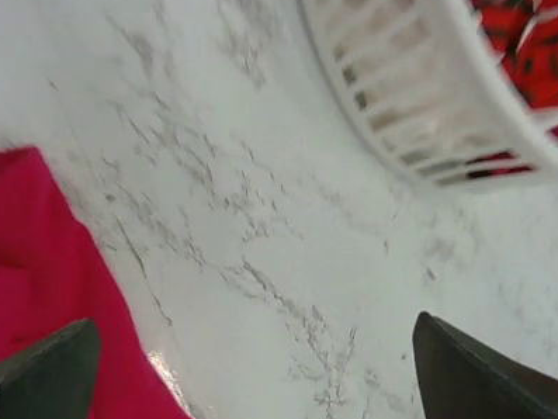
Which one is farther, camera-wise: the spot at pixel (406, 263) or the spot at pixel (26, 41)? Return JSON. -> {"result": "spot at pixel (406, 263)"}
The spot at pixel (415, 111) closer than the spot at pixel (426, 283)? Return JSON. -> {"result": true}
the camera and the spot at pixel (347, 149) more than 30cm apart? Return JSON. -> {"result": true}
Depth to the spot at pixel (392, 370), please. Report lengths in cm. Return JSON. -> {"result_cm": 46.1}
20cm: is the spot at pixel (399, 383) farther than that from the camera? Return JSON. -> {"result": true}
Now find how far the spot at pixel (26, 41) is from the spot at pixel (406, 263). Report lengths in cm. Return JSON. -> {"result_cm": 34.3}
